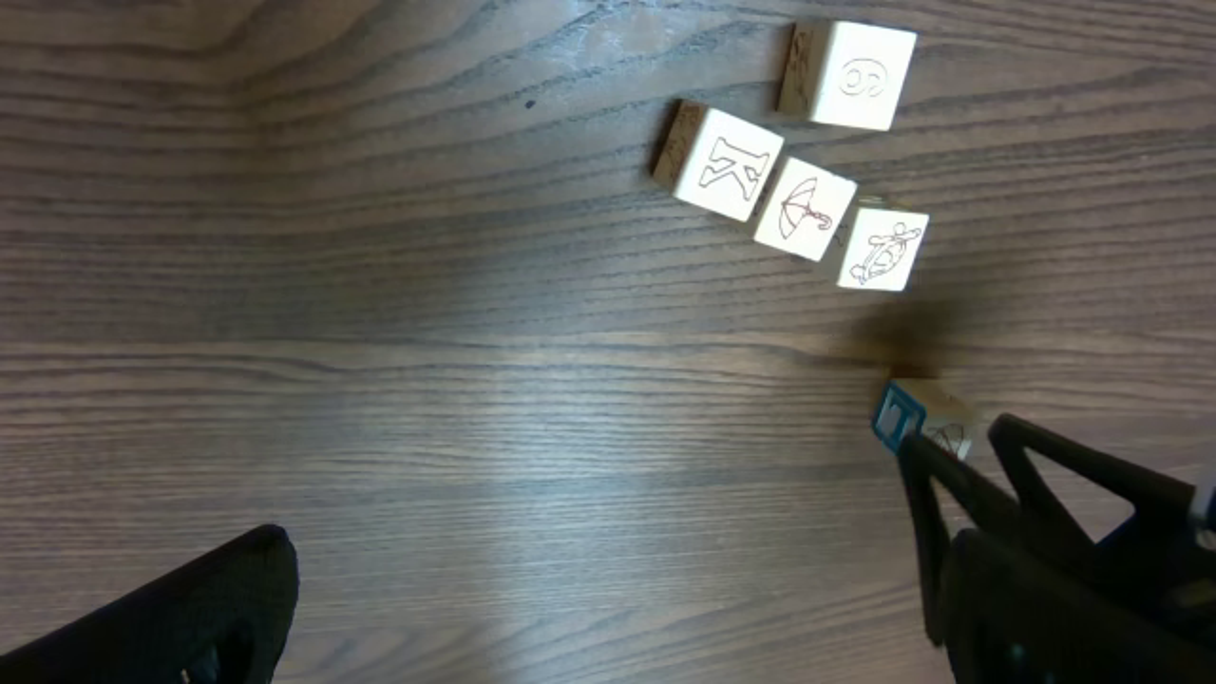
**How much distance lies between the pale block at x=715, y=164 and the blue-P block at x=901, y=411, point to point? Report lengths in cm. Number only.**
15.5

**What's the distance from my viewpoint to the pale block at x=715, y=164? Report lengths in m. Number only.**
0.200

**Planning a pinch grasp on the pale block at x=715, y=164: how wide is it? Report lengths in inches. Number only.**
1.4

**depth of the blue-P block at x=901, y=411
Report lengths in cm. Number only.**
28.0

